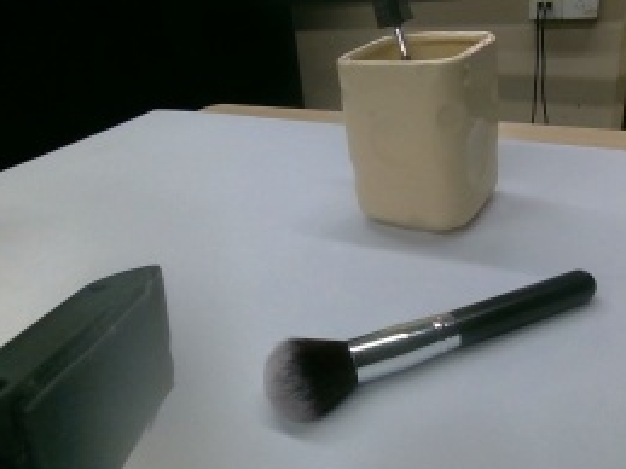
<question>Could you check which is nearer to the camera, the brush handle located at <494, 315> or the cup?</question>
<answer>the brush handle</answer>
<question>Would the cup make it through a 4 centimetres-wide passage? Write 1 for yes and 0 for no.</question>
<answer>0</answer>
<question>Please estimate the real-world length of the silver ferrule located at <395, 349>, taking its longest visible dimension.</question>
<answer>roughly 5.0 centimetres</answer>
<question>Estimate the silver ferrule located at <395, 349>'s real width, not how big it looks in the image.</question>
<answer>roughly 1.9 centimetres</answer>
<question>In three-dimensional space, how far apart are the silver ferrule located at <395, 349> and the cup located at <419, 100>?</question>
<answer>roughly 14.0 centimetres</answer>
